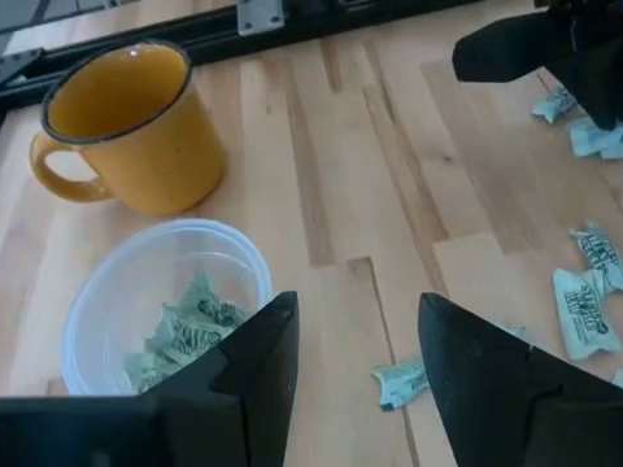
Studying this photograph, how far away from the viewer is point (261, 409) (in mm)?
66

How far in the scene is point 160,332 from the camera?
251 mm

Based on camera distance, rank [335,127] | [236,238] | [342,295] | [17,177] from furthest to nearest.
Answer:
1. [17,177]
2. [335,127]
3. [342,295]
4. [236,238]

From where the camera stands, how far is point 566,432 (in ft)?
0.166

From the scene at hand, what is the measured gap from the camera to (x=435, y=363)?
9.2 centimetres

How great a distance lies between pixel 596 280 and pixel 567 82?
14.0 centimetres

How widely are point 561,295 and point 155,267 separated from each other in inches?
9.58

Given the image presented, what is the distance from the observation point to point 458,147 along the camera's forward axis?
0.336 m

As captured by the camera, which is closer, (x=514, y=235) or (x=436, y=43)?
(x=514, y=235)

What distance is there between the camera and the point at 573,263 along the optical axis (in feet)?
0.872

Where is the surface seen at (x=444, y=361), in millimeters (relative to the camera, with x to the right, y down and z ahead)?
(28, 27, 87)

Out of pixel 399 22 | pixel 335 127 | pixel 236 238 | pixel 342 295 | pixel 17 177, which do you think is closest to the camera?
pixel 236 238

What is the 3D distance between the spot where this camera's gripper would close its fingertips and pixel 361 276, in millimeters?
181

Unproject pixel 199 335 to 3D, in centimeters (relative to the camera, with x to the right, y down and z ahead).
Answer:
(-6.7, 6.1, 25.2)

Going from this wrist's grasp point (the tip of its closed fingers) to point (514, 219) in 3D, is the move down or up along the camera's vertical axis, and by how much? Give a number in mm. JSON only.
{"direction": "up", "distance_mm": 30}

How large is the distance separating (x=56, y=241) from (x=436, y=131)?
13.08 inches

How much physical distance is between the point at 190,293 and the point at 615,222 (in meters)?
0.284

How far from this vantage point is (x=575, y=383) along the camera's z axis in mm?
60

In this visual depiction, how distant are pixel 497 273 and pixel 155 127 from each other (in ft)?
0.802

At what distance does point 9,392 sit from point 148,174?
17.6 cm

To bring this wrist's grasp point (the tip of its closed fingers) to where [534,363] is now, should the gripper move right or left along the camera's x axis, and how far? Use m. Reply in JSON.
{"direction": "right", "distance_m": 0.023}

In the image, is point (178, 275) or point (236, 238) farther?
point (178, 275)

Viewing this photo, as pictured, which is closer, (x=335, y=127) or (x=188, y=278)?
(x=188, y=278)

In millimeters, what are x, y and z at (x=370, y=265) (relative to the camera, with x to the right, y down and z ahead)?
(41, 22, 292)

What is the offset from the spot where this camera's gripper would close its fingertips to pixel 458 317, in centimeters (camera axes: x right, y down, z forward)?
(1.9, -0.2, -2.1)

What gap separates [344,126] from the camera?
0.371 metres

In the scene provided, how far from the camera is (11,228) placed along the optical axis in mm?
373
